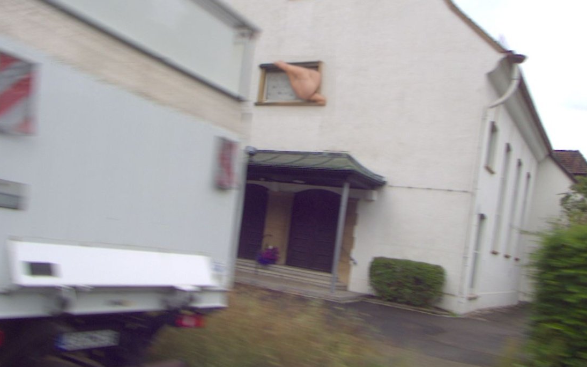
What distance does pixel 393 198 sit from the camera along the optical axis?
1472cm

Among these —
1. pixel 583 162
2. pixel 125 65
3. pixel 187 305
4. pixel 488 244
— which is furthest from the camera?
pixel 583 162

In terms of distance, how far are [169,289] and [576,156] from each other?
2952 cm

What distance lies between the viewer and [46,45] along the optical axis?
10.3 ft

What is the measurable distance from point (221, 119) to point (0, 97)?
202cm

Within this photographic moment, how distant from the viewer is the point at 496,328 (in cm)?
1212

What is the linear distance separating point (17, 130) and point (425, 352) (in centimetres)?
670

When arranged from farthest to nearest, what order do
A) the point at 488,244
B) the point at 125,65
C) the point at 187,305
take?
the point at 488,244 > the point at 187,305 > the point at 125,65

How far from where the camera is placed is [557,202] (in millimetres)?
23487

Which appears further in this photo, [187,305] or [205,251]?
[205,251]

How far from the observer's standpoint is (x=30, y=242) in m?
3.08

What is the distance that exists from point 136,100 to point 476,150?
11622 mm

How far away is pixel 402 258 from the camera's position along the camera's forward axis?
564 inches

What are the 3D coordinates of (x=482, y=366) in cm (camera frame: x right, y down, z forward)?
(270, 251, 742)

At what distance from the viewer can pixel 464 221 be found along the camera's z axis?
44.9ft

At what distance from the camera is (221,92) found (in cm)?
471

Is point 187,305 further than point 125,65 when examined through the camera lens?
Yes

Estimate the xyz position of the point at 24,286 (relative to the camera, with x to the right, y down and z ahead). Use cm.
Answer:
(-152, 56, 291)

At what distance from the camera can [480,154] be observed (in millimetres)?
14111

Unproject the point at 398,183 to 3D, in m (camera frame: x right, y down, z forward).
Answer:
(2.87, 0.02, 14.69)

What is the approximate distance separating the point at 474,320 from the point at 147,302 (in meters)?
11.1

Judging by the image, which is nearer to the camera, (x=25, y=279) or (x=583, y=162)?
(x=25, y=279)

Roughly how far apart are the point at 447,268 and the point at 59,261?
39.1ft
